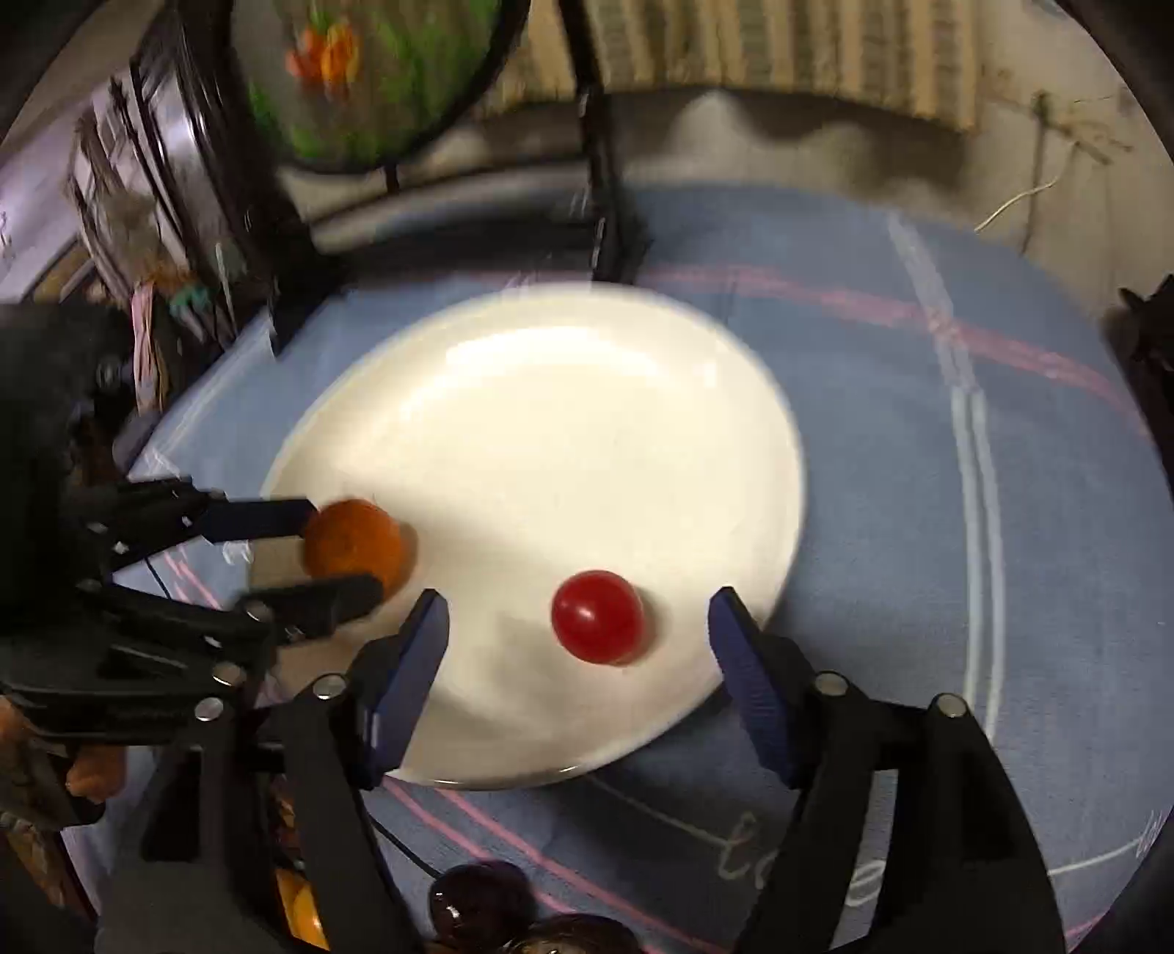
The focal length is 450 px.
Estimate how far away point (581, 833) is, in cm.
12.0
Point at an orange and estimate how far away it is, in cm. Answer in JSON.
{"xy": [352, 534], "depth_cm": 17.3}
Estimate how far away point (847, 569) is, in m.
0.152
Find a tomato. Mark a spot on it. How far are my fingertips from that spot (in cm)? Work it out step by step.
Where the fingertips would meet: pixel (585, 603), depth ≈ 12.9 cm
Tomato: pixel (596, 614), depth ≈ 13.8 cm
Forward = object depth − fingertip depth = 13.8 − 12.9 = 0.9 cm
Right of the fingertips ≈ 0.4 cm
Down from the fingertips ≈ 0.6 cm
Total distance = √(forward² + right² + down²) = √(0.9² + 0.4² + 0.6²) = 1.2 cm
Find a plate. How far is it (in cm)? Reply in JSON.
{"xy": [548, 432], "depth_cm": 22.4}
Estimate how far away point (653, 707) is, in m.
0.118
